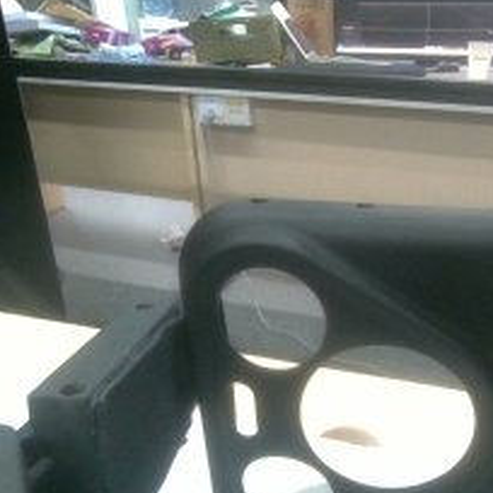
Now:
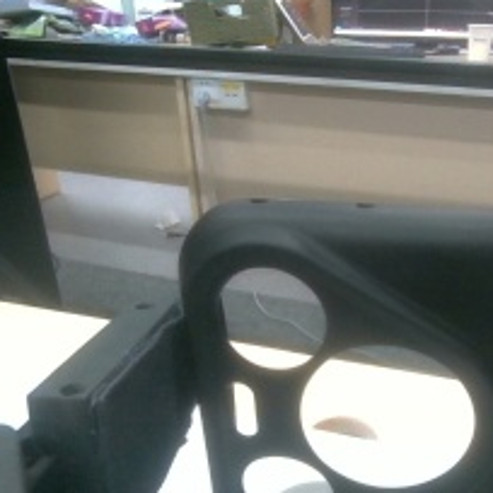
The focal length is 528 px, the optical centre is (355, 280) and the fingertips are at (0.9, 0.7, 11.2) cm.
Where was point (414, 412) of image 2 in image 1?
[414, 419]
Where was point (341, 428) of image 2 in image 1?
[345, 437]
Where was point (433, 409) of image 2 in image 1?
[433, 416]
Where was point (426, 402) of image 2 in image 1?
[425, 410]
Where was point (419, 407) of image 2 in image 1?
[419, 415]
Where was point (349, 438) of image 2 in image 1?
[352, 445]
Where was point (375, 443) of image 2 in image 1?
[378, 450]
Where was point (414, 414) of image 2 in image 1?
[414, 422]
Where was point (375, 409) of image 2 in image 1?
[377, 418]
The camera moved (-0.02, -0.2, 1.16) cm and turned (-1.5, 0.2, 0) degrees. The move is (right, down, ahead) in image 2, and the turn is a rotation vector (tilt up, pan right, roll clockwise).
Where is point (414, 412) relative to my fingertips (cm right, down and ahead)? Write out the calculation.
Match in image 1: (414, 419)
Lens distortion: small
Without the rotation = (414, 419) rotated by (1.5, -0.2, 0) degrees = (412, 404)
Parallax in y = 404 - 412 = -8 px, too small to triangulate
Depth by eye ~ 35.7 cm
Right of the camera = (x - centre x) * depth / focal length = (414 - 355) * 35.7 / 528 = 4.0 cm
Down from the camera = (y - centre y) * depth / focal length = (412 - 280) * 35.7 / 528 = 8.9 cm
From the fingertips = (right, down, depth) - fingertips = (4.0, 8.9, 35.7) - (0.9, 0.7, 11.2) = (3.1, 8.2, 24.5) cm
Is that point where the fingertips would close? no
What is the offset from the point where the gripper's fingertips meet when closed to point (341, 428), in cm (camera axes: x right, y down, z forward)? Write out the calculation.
Match in image 1: (345, 437)
Lens distortion: small
Without the rotation = (345, 437) rotated by (1.5, -0.2, 0) degrees = (343, 422)
Parallax in y = 422 - 428 = -6 px, too small to triangulate
Depth by eye ~ 34.1 cm
Right of the camera = (x - centre x) * depth / focal length = (341 - 355) * 34.1 / 528 = -0.9 cm
Down from the camera = (y - centre y) * depth / focal length = (428 - 280) * 34.1 / 528 = 9.6 cm
From the fingertips = (right, down, depth) - fingertips = (-0.9, 9.6, 34.1) - (0.9, 0.7, 11.2) = (-1.8, 8.9, 22.9) cm
Is that point where the fingertips would close? no
